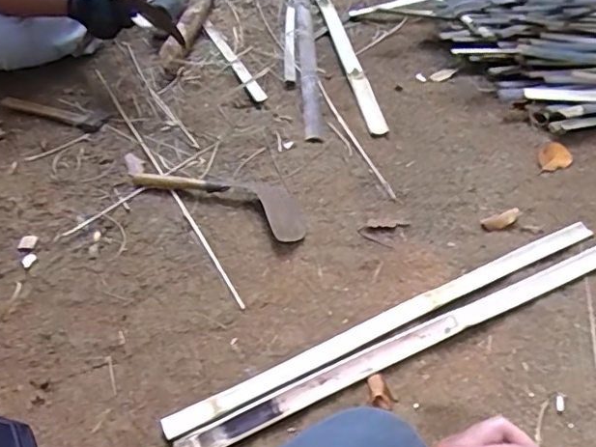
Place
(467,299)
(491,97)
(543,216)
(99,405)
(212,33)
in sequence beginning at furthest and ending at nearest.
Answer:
(212,33) → (491,97) → (543,216) → (467,299) → (99,405)

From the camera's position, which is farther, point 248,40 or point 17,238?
point 248,40

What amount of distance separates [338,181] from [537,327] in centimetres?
48.1

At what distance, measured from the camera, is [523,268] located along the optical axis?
1.037 meters

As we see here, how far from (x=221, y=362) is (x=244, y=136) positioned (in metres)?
0.593

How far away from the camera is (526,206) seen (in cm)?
116.3

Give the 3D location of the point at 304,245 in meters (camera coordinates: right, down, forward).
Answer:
(0.013, 0.042, 1.047)

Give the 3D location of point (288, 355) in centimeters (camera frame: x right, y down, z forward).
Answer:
(-1.6, 21.4, 88.5)

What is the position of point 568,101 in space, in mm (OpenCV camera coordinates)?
(670, -302, 1374)

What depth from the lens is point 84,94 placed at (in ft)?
4.477

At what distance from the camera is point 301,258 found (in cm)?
103.3

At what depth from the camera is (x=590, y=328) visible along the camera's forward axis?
3.140 ft

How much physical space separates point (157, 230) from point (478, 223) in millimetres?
648

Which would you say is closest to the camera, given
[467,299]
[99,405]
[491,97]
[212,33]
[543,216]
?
[99,405]

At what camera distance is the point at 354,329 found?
0.915m

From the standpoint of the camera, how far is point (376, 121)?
4.432ft

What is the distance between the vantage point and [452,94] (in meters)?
1.464

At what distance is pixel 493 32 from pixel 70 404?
1.390 meters

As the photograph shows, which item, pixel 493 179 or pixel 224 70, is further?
pixel 224 70

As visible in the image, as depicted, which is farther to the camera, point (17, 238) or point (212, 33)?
point (212, 33)

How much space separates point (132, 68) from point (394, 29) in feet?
2.615

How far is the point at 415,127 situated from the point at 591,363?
0.661 m

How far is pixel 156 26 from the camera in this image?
142.7cm
